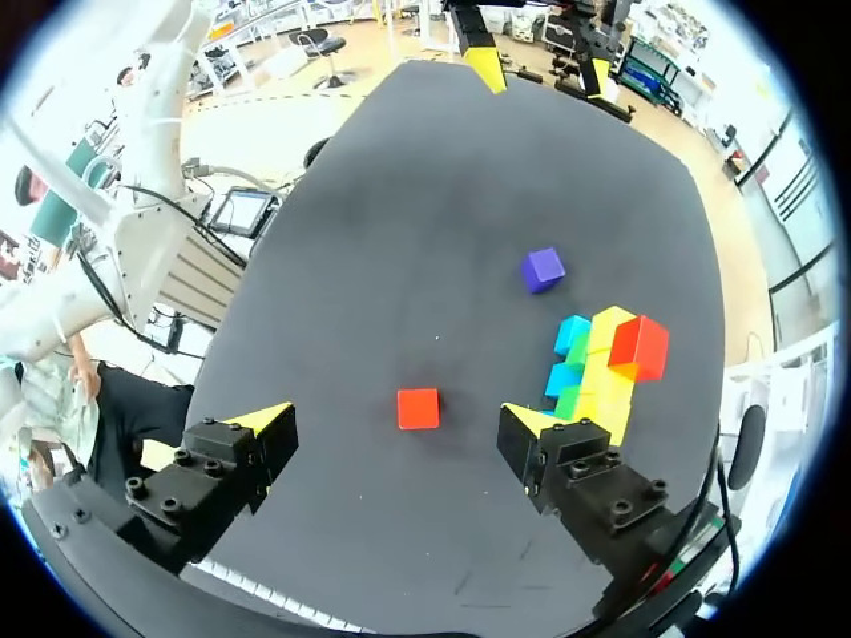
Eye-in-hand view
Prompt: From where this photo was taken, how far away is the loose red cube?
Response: 20.0 cm

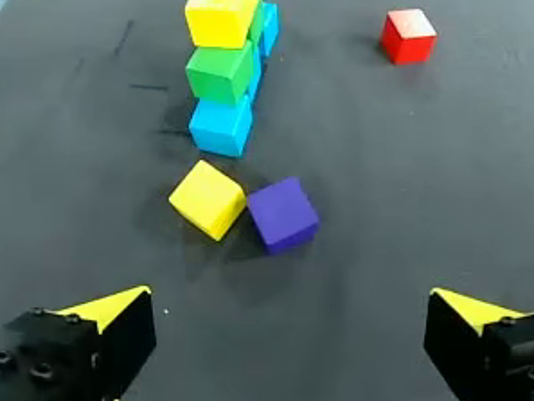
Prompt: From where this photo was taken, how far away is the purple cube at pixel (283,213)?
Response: 20.0 cm

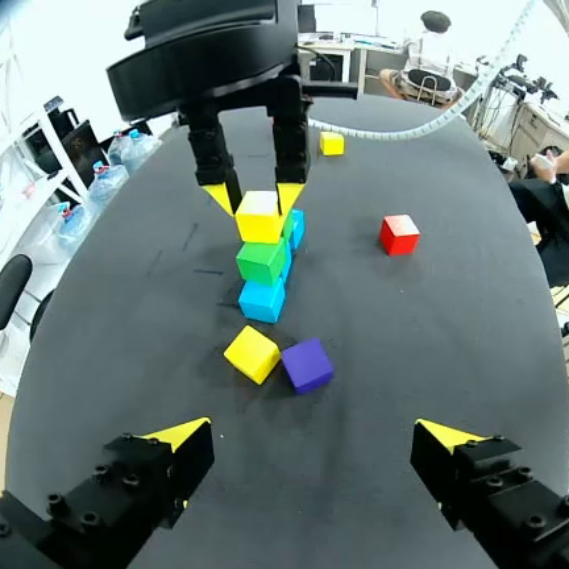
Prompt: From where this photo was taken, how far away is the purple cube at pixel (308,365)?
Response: 20.0 cm

